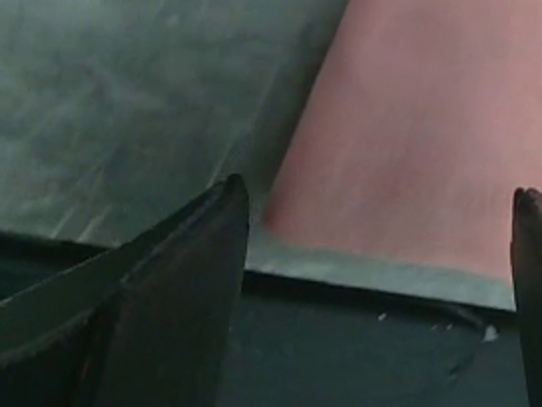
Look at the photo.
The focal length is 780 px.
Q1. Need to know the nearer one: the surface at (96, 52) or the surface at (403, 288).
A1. surface at (96, 52)

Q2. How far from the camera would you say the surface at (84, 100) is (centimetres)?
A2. 14.3

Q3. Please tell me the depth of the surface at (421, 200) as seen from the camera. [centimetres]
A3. 17.0

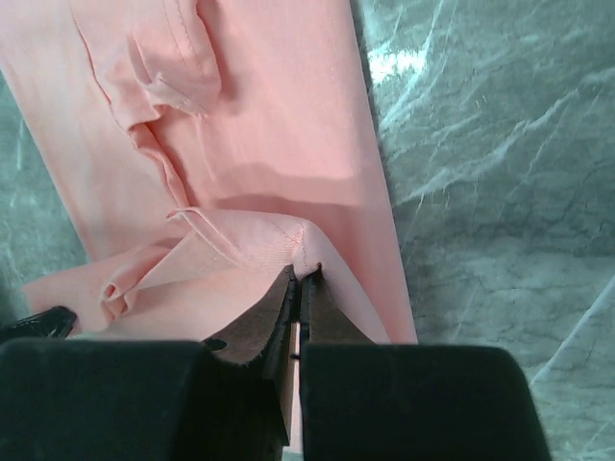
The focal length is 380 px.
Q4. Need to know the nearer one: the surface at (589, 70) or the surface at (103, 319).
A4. surface at (589, 70)

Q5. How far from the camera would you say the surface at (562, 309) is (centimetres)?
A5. 15.8

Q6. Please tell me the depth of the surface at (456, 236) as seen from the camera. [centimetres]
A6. 16.6

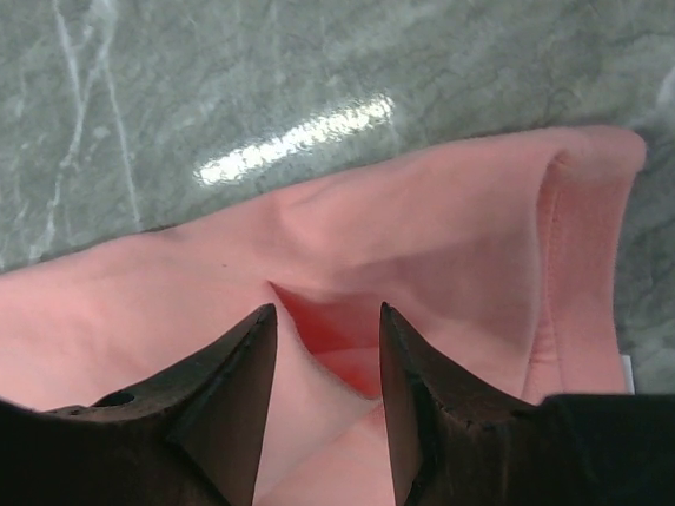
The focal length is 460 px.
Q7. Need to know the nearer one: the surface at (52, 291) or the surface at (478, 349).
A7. surface at (478, 349)

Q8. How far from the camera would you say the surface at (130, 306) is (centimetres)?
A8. 23.1

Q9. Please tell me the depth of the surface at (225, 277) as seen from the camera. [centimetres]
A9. 19.2

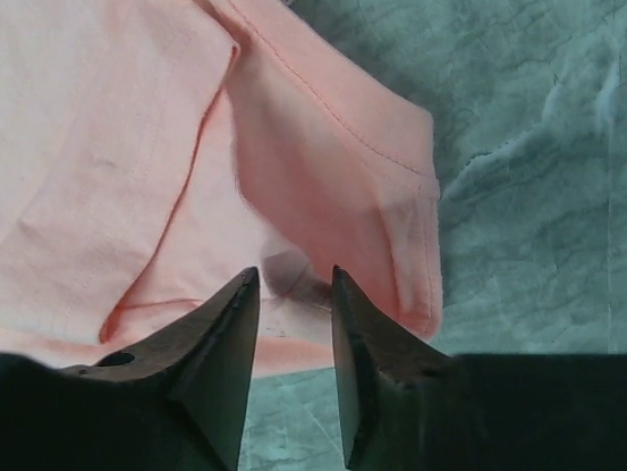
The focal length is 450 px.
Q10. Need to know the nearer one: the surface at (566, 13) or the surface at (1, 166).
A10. surface at (566, 13)

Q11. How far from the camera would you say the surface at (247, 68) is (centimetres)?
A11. 16.7

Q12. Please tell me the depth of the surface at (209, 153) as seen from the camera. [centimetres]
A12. 18.0

